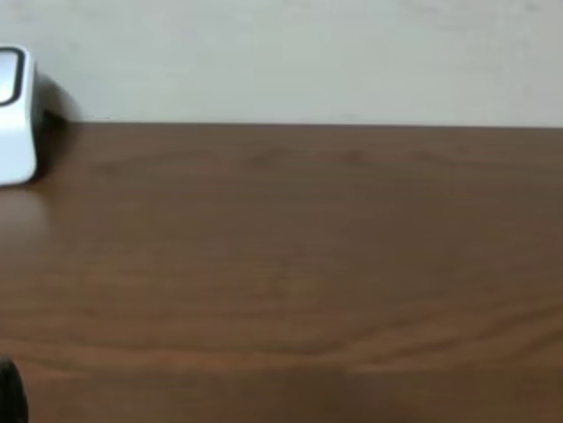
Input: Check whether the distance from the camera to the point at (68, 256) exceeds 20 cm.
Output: yes
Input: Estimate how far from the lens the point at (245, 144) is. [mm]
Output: 565 mm
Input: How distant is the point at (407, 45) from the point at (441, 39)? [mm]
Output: 35 mm
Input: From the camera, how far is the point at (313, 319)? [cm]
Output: 35.5 cm
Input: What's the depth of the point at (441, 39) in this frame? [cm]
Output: 57.0 cm
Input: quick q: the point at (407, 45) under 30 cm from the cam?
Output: no
